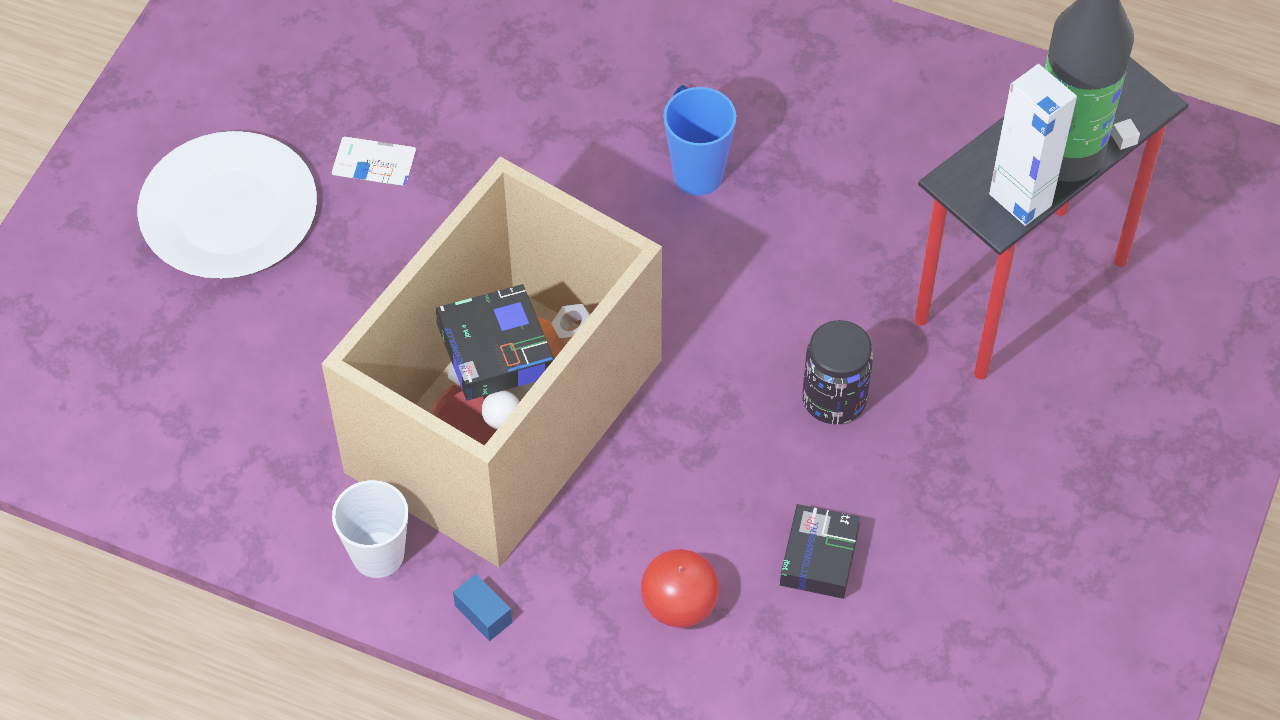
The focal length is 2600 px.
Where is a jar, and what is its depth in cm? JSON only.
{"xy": [837, 372], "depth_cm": 266.1}
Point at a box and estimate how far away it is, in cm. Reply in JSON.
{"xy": [820, 551], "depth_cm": 264.0}
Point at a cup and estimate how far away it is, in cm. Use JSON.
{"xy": [699, 138], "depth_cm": 290.8}
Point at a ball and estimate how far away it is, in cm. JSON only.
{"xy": [498, 407], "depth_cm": 259.4}
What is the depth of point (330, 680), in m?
3.263
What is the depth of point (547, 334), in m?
2.723
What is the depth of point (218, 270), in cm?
283.7
